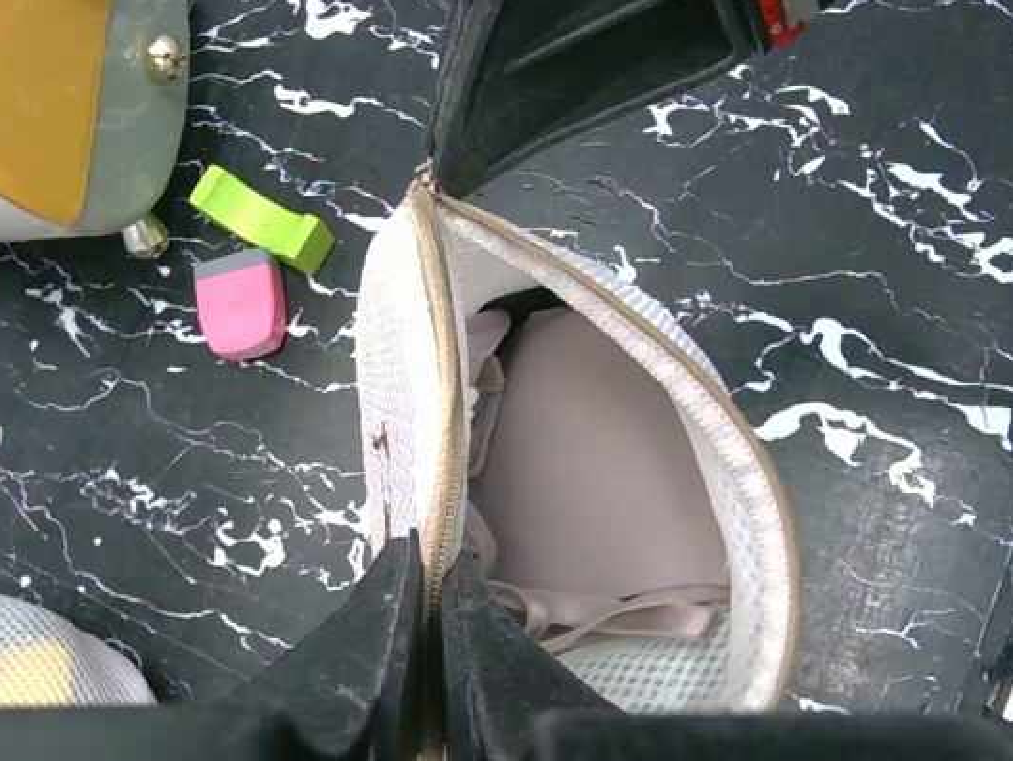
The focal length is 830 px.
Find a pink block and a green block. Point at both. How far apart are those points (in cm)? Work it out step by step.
Pink block: pixel (240, 299), depth ≈ 42.9 cm
Green block: pixel (292, 234), depth ≈ 43.4 cm
Gap in the image plane ≈ 4.4 cm
Depth gap = 43.4 − 42.9 = 0.5 cm
Total distance = √(gap in the image plane² + depth gap²) = √(4.4² + 0.5²) = 4.4 cm
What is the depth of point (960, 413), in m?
0.364
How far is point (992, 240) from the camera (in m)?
0.373
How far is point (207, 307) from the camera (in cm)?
43.2
